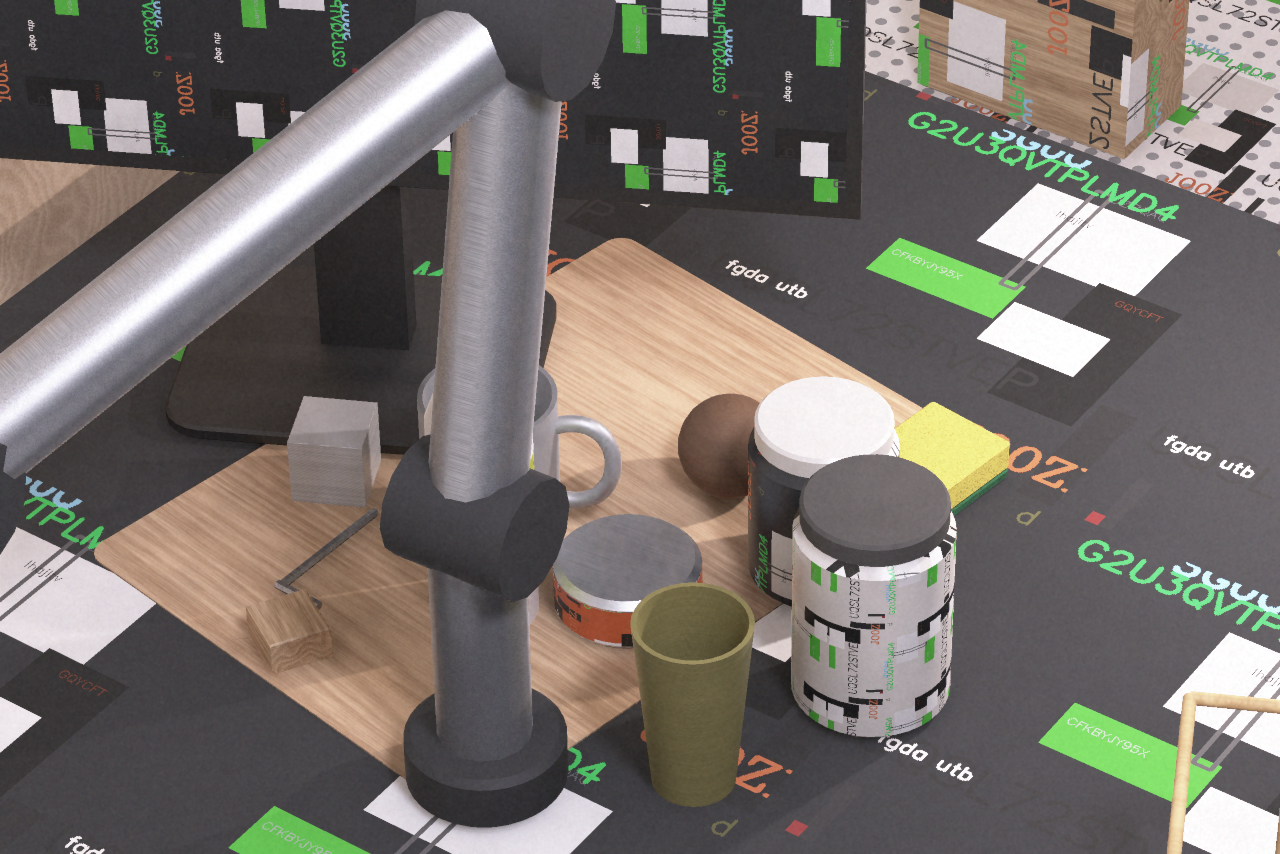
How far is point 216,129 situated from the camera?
2598 millimetres

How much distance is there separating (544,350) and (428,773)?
1.336ft

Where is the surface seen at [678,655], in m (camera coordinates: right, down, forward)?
(0.021, 0.124, 2.386)

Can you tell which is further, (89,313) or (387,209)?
(387,209)

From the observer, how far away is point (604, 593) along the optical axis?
2475mm

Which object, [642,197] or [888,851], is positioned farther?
[642,197]

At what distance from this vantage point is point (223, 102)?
2.585 m

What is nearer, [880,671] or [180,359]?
[880,671]

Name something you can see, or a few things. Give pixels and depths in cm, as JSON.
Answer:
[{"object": "cube", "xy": [334, 451], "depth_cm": 256.8}, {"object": "ball", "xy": [718, 444], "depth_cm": 255.4}]

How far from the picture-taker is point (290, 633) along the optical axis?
2.471m

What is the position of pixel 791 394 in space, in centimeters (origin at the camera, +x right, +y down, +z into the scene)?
(8.6, -1.8, 248.9)

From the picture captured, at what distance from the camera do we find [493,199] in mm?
2177

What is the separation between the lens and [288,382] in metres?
2.671

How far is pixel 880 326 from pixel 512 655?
48.7cm

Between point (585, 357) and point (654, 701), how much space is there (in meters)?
0.407

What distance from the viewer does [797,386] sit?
98.20 inches

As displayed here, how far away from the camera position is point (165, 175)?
9.869 feet

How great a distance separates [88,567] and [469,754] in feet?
1.018
